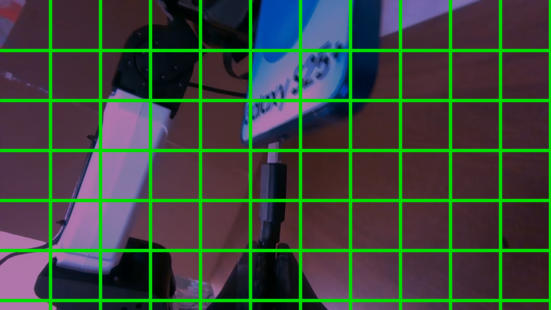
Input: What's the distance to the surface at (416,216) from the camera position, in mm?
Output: Around 364 millimetres.
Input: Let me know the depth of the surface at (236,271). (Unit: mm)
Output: Around 70 millimetres.
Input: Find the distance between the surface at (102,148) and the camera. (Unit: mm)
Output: Around 253 millimetres.
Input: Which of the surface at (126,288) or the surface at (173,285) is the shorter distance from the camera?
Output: The surface at (126,288).
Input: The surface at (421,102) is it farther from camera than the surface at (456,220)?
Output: Yep.
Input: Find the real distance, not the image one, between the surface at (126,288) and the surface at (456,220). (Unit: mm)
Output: Around 364 millimetres.
